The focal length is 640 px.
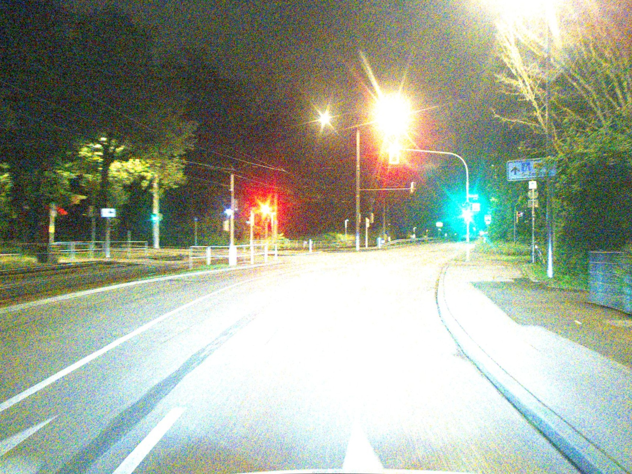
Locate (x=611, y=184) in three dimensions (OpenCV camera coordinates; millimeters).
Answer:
(8060, -1377, 17237)

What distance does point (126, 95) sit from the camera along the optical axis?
45.6m

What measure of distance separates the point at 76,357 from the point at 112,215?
107ft

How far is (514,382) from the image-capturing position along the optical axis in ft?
21.0

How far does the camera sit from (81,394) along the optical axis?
6.17 m

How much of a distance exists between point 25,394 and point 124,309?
22.8 feet

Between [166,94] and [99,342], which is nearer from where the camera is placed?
[99,342]

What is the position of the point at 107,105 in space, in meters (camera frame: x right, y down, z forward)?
(-14.22, -8.56, 43.80)

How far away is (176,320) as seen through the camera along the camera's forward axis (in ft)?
36.9

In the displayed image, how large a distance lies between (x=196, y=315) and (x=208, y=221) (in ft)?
188

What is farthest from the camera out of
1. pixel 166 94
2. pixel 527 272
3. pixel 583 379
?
pixel 166 94

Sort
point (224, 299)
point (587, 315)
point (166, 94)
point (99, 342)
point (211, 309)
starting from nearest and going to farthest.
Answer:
point (99, 342) → point (587, 315) → point (211, 309) → point (224, 299) → point (166, 94)

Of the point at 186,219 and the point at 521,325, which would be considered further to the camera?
the point at 186,219

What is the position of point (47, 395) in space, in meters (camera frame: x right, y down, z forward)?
(-2.53, 1.43, 6.08)

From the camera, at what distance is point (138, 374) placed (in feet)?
23.1

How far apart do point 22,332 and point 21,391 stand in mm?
4096

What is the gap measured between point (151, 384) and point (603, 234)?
15559 millimetres

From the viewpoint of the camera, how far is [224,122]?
69.1 m

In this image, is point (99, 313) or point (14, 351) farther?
point (99, 313)

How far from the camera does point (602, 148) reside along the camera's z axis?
1713 cm

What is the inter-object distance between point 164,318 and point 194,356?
3.80 m

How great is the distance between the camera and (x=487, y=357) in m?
7.71

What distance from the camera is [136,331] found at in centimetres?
1001
